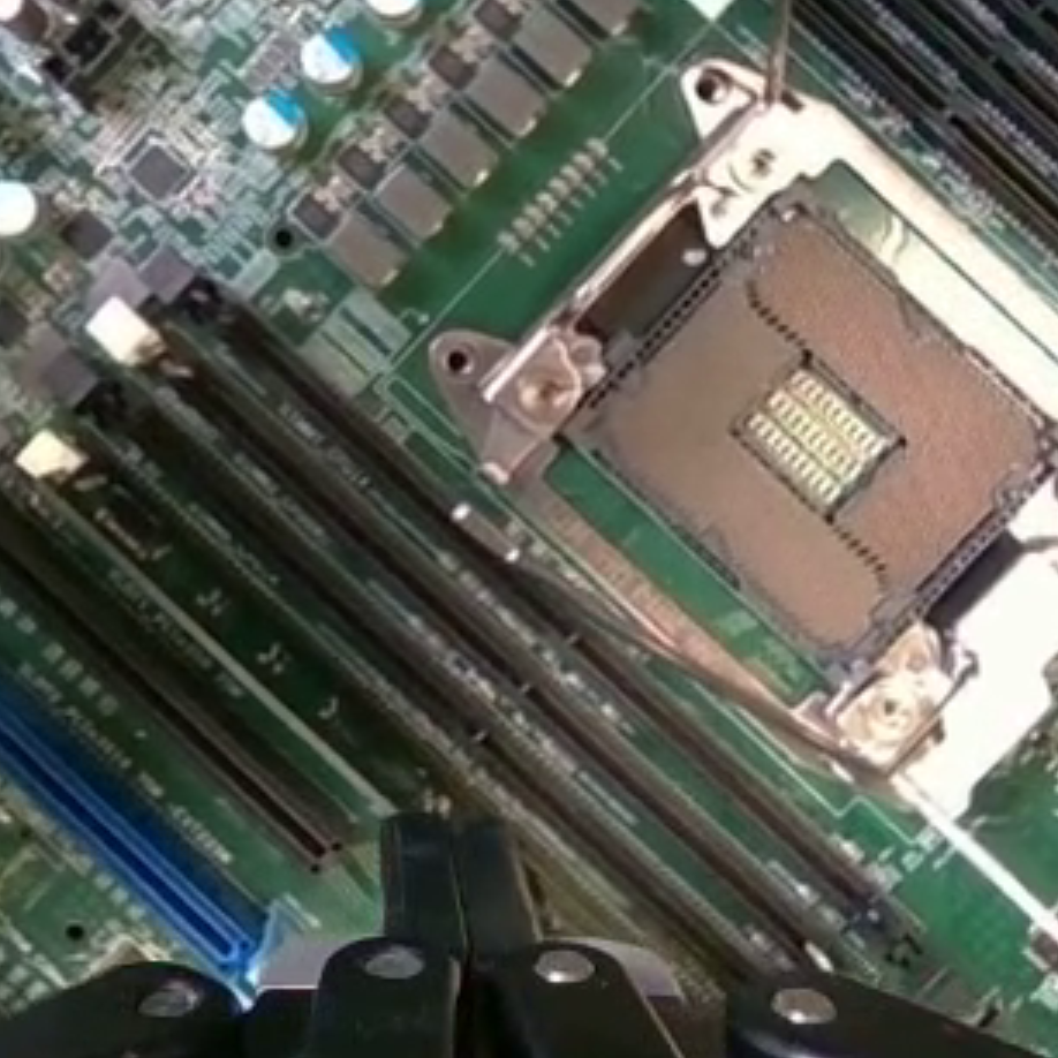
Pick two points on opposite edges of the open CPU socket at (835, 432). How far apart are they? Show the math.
True span ≈ 6.3 cm
Opposite edges: (712, 562), (1000, 259)
Span in pixels = √((1000 − 712)² + (562 − 259)²) = 418 px
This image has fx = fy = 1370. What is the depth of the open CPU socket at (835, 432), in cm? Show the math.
Distance = focal length × true span ÷ span in pixels = 1370 × 6.3 ÷ 418 = 20.6 cm
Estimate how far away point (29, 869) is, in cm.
21.4
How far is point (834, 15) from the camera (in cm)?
20.3
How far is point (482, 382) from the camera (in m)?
0.21
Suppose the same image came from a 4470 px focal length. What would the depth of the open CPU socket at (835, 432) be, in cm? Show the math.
Distance = focal length × true span ÷ span in pixels = 4470 × 6.3 ÷ 418 = 67.4 cm
